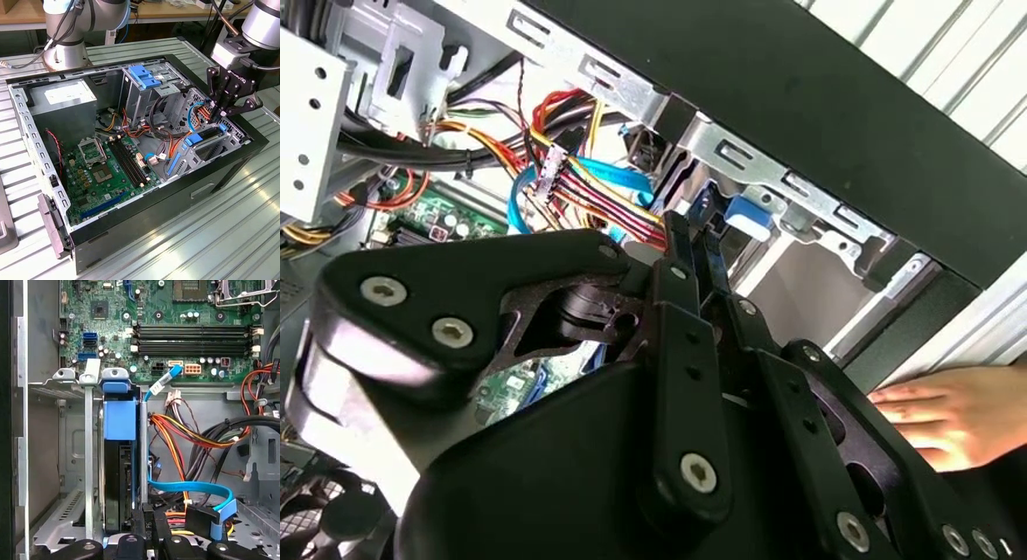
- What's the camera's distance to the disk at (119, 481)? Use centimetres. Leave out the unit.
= 17.8
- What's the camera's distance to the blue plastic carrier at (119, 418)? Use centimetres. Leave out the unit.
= 17.3
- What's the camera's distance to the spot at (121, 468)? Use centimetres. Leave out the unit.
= 17.8
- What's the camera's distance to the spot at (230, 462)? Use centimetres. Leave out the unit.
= 33.3
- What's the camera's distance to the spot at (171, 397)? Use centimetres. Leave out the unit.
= 31.5
